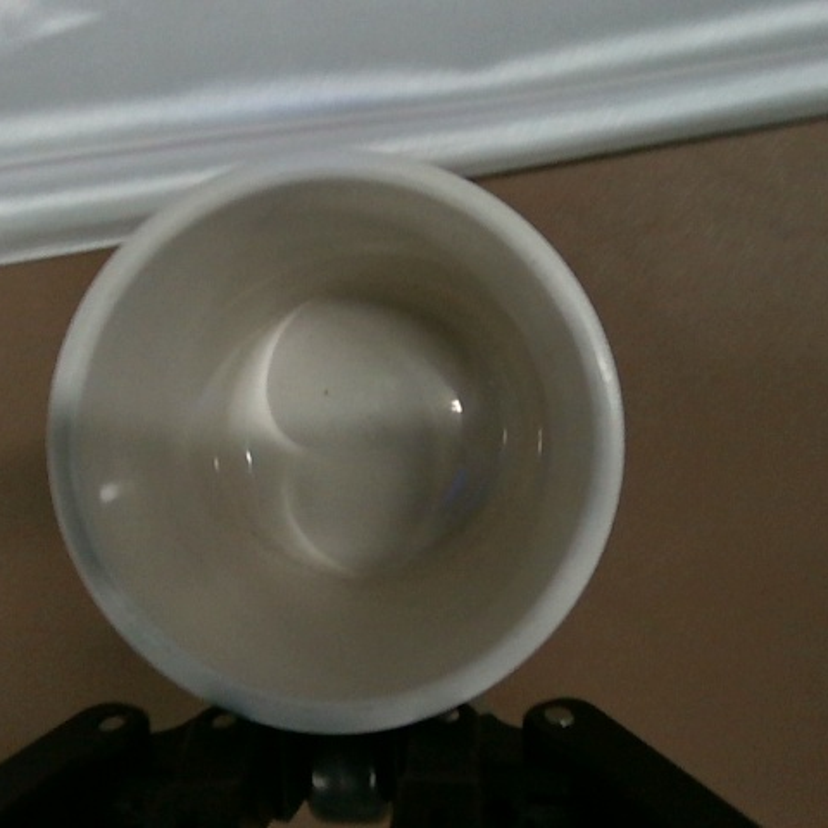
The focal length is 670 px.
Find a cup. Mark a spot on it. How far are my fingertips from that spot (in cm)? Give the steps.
Where the fingertips would meet: pixel (356, 659), depth ~ 16.4 cm
Cup: pixel (337, 413), depth ~ 18.1 cm
Forward = object depth - fingertip depth = 18.1 - 16.4 = 1.7 cm
Right of the fingertips ~ -0.6 cm
Down from the fingertips ~ -6.1 cm
Total distance = sqrt(forward**2 + right**2 + down**2) = sqrt(1.7**2 + (-0.6)**2 + (-6.1)**2) = 6.4 cm
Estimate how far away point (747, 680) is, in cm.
19.8
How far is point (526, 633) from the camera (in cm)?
15.2
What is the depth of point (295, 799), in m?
0.099
